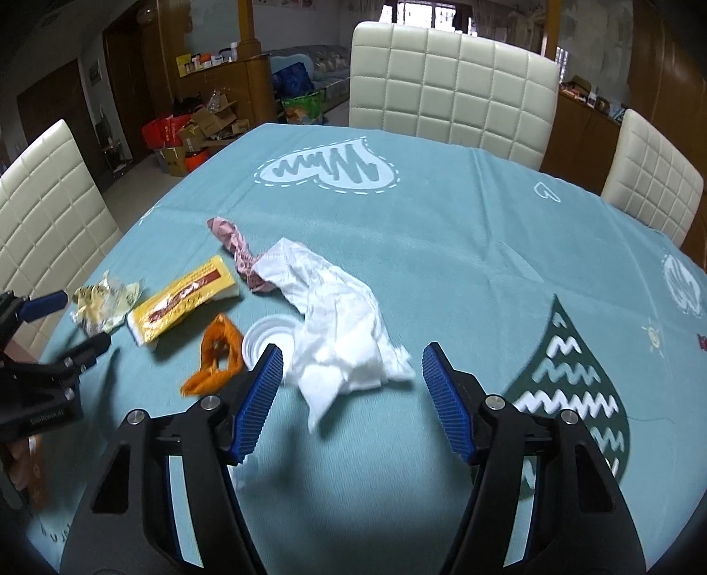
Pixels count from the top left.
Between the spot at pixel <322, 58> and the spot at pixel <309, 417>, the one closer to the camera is the spot at pixel <309, 417>.
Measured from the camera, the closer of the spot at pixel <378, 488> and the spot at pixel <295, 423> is the spot at pixel <378, 488>.
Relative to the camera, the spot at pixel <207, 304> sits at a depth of 18 centimetres.
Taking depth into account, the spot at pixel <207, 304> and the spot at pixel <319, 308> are 9 centimetres apart.
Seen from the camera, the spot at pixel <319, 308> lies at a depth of 14 centimetres.
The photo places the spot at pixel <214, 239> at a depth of 22 centimetres.
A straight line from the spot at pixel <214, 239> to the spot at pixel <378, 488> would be 23 centimetres long.
